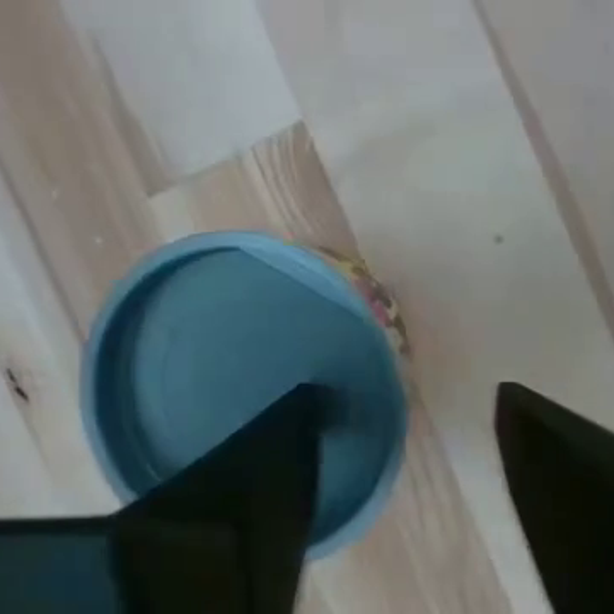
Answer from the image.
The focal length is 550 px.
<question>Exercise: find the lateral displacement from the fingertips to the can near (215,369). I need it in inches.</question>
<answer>Left: 1.5 inches.</answer>
